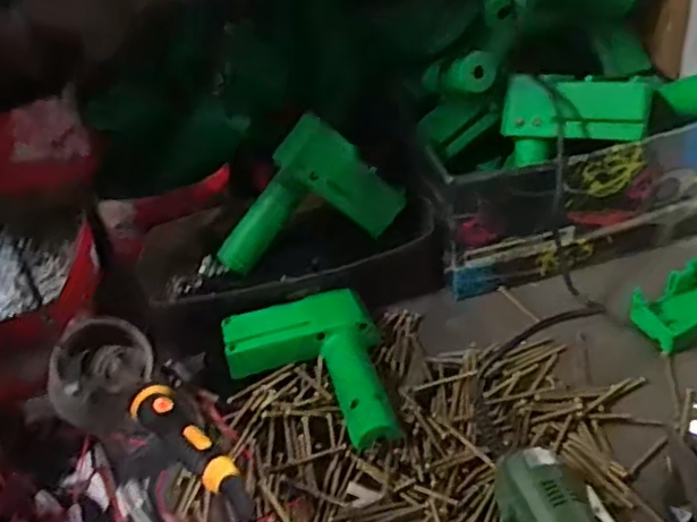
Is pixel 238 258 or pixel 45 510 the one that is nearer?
pixel 45 510

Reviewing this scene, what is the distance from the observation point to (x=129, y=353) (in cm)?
48.4

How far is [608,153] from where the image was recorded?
52.2cm

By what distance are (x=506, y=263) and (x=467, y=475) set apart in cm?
19.1

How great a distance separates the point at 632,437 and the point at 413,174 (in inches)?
10.93

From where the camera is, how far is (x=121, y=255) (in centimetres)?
64.1

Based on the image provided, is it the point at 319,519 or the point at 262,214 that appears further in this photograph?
the point at 262,214

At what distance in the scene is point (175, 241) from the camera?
2.050ft

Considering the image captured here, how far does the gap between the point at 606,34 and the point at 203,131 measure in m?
0.366

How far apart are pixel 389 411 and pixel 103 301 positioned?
1.057ft

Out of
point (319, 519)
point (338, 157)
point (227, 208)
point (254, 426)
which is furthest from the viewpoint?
point (227, 208)

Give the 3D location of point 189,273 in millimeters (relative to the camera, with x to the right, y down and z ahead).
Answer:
(-146, 11, 648)

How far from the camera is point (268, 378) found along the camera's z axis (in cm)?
52.6

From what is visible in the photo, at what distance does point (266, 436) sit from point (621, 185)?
332 mm

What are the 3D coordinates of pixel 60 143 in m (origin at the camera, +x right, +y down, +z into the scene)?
(-0.252, -0.104, 0.614)

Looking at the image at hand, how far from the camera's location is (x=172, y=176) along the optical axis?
644 mm

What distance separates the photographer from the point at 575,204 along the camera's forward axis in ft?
1.789

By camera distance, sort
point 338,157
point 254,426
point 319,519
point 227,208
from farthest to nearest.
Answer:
point 227,208 > point 338,157 > point 254,426 > point 319,519

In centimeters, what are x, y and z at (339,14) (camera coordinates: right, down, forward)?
(-0.8, -23.4, 64.6)

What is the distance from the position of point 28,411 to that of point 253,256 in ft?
0.696

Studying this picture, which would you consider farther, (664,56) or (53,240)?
(53,240)

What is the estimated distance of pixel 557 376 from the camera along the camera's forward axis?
51.2 centimetres

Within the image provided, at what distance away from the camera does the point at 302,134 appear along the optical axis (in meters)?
0.577
